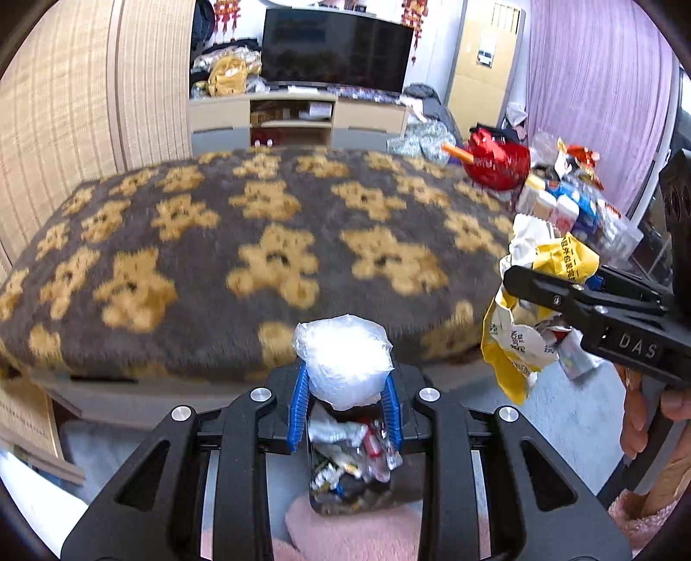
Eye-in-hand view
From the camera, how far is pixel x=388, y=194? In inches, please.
about 17.8 inches

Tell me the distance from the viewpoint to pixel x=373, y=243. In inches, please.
about 13.3 inches

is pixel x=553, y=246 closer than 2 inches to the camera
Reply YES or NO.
NO

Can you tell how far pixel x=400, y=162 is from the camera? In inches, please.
about 24.4 inches

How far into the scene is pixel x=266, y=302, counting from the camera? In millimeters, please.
about 246 millimeters

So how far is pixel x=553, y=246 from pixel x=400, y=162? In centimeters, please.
about 56.7 centimeters

